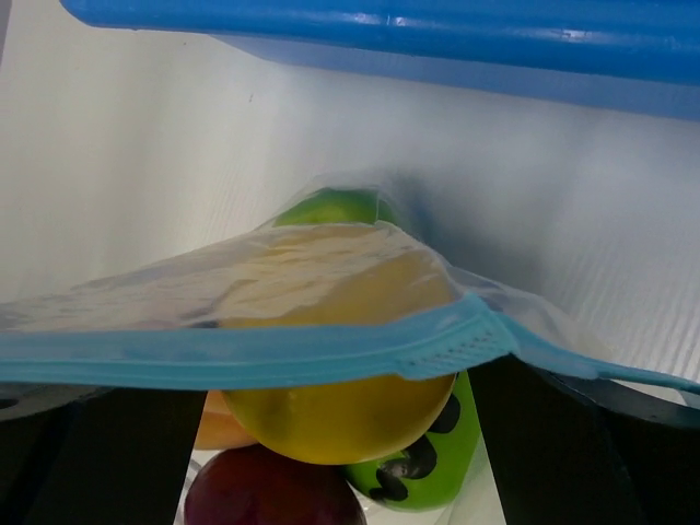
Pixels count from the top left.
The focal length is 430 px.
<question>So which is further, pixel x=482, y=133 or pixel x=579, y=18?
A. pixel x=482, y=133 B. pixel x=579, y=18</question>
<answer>A. pixel x=482, y=133</answer>
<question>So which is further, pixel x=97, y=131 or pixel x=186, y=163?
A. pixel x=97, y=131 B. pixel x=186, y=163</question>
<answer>A. pixel x=97, y=131</answer>
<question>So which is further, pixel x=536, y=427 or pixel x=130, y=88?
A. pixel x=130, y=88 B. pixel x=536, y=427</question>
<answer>A. pixel x=130, y=88</answer>
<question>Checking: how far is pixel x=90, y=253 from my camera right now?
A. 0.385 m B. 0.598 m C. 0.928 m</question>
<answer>A. 0.385 m</answer>
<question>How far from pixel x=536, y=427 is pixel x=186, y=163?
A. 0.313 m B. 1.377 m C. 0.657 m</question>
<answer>A. 0.313 m</answer>
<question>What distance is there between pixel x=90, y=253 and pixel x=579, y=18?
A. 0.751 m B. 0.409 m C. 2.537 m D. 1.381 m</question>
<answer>B. 0.409 m</answer>
